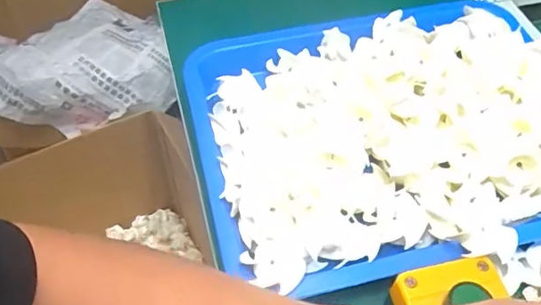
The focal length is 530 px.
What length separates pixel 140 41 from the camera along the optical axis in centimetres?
101.3

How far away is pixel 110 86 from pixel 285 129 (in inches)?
25.18

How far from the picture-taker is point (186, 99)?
1.590 ft

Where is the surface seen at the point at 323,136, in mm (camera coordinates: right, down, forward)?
(42, -13, 425)

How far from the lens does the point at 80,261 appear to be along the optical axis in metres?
0.31

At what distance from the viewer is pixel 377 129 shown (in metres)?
0.42

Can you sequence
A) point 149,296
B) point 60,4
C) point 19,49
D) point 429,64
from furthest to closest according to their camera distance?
point 60,4, point 19,49, point 429,64, point 149,296

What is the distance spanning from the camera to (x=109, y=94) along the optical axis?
0.98 m

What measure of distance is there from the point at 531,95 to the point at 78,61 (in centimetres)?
78.9

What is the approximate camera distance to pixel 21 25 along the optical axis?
55.07 inches

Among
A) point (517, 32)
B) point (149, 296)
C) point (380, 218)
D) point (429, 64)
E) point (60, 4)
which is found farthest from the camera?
point (60, 4)

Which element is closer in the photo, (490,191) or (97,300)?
(97,300)

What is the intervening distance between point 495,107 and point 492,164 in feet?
0.15

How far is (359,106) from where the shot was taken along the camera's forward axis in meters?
0.42

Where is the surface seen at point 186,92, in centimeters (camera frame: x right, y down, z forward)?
(-7.6, -5.5, 48.2)

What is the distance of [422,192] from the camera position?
408 millimetres

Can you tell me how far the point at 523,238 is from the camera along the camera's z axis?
38.3cm

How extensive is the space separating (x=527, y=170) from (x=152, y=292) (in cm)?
28.1

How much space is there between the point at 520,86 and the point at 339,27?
0.574ft

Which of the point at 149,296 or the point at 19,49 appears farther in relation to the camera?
the point at 19,49

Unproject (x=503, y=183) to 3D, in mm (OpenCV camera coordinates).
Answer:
(173, 23, 398)

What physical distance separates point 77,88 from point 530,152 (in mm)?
798

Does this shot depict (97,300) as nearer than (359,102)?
Yes
